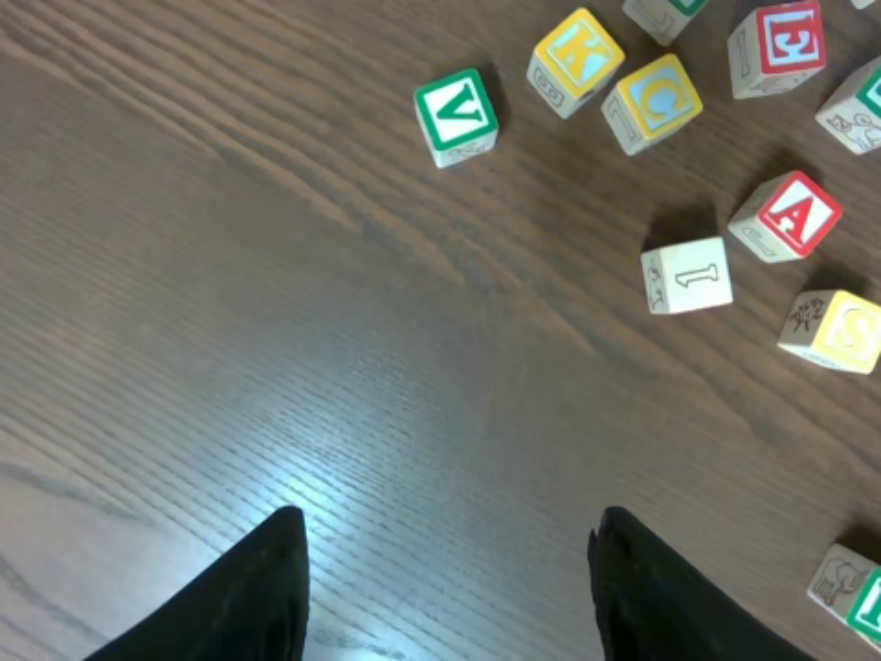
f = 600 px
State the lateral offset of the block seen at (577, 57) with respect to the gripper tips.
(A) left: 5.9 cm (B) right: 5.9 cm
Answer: (B)
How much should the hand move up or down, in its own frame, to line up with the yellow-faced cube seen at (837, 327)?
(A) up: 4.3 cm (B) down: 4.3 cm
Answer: (B)
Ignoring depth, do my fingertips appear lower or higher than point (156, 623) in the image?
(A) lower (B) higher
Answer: (B)
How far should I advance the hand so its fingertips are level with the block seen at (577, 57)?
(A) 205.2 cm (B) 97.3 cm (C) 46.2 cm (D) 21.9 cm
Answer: (D)
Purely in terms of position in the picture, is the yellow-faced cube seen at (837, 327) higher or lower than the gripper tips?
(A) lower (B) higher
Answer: (B)
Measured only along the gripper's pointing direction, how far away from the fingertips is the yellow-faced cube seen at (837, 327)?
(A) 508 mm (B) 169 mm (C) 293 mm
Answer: (B)
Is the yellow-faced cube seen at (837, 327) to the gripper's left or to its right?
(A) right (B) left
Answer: (A)
